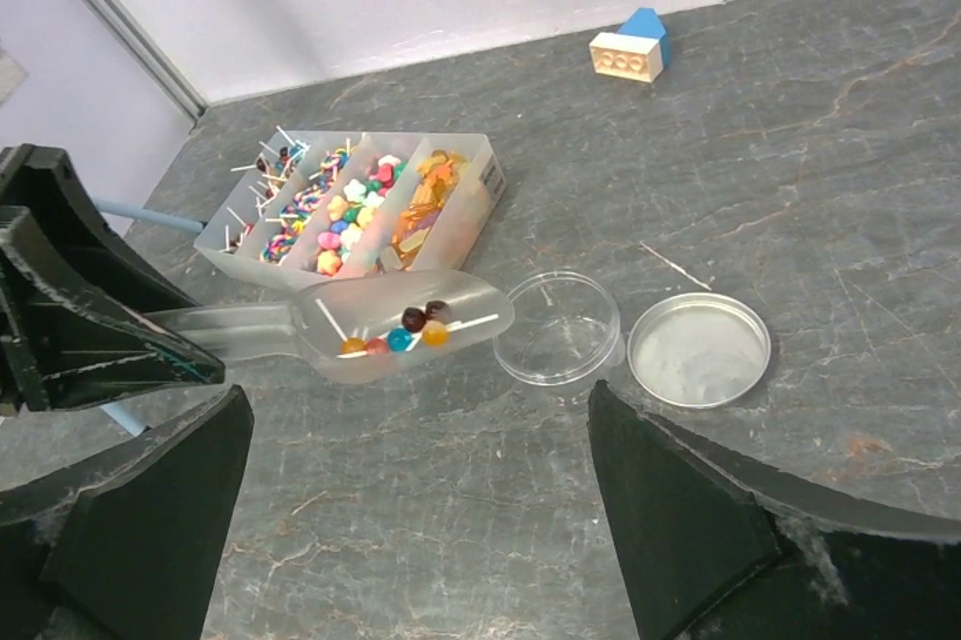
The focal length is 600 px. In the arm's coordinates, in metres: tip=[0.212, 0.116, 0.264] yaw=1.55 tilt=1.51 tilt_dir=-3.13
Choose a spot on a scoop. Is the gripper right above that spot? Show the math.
Scoop: pixel (299, 326)
Going straight down, the gripper lands at: (609, 598)
Gap right in the picture ≈ -0.102 m
Gap up in the picture ≈ 0.103 m
Picture right, in the arm's axes = (cos(yaw), sin(yaw)) = (cos(1.55), sin(1.55)) = (0.021, 1.000)
Picture up, in the arm's axes = (-sin(yaw), cos(yaw)) = (-1.000, 0.021)
Move = gap right × picture right + gap up × picture up = -0.102 × (0.021, 1.000) + 0.103 × (-1.000, 0.021) = (-0.105, -0.100) m
Target = tip + move = (0.212, 0.116) + (-0.105, -0.100) = (0.107, 0.016) m
Length of the move = √((-0.105)² + (-0.100)²) = 0.145 m
Lined up (within 0.02 m)? 0.145 ≥ 0.02, so no
